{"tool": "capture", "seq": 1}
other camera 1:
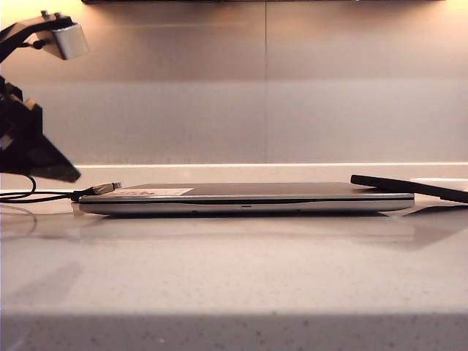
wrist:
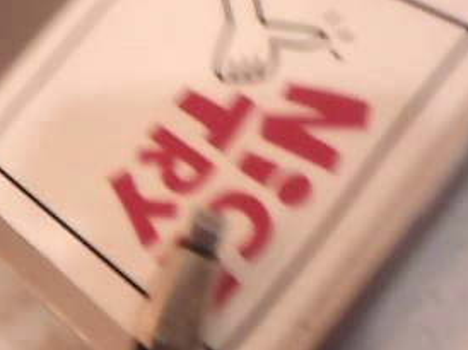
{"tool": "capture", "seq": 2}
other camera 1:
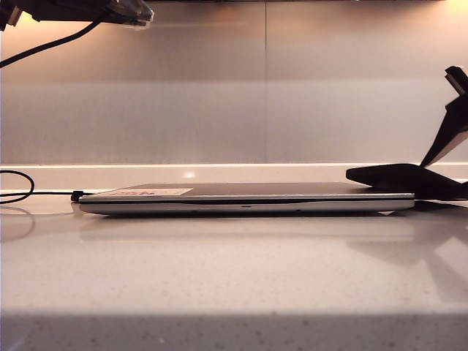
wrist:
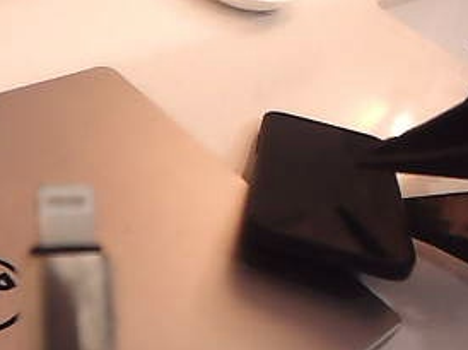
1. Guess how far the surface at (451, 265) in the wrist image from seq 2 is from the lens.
454 mm
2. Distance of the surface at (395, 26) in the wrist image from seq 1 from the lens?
152 mm
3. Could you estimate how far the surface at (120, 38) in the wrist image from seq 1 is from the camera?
172 mm
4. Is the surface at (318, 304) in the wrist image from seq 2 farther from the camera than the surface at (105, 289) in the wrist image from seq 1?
yes
